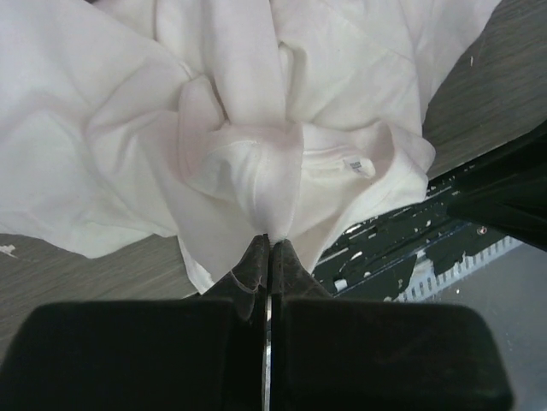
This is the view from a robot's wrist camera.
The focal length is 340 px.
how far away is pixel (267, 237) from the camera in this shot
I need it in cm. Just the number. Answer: 14.1
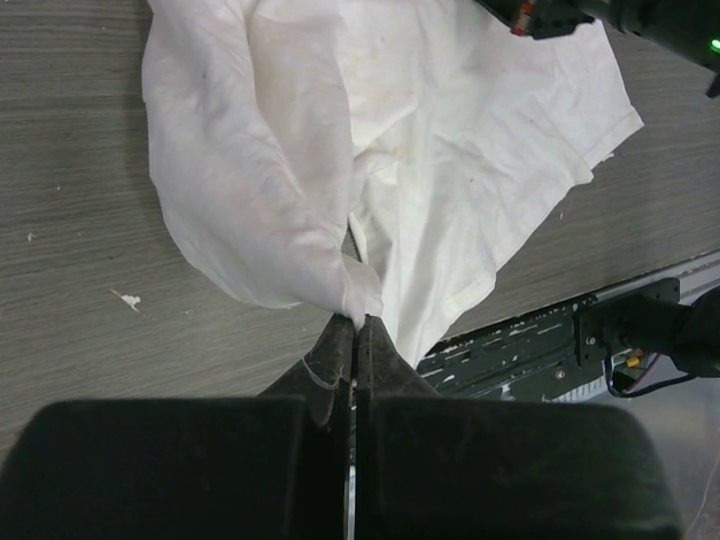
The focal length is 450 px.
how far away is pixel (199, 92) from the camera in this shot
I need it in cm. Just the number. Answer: 20.6
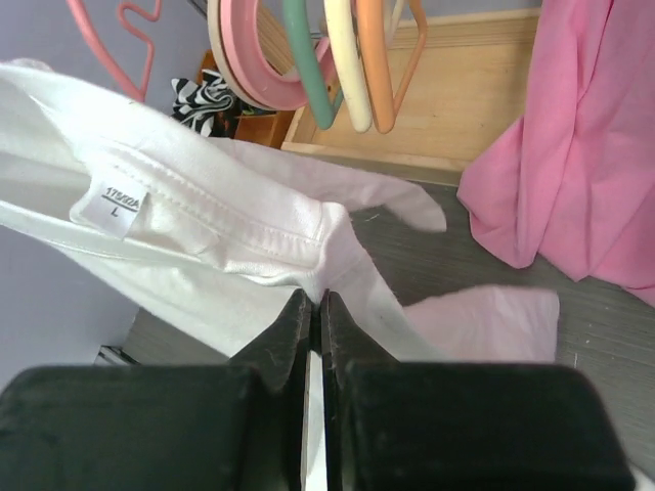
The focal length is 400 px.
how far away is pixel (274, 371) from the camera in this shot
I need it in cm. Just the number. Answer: 7.4
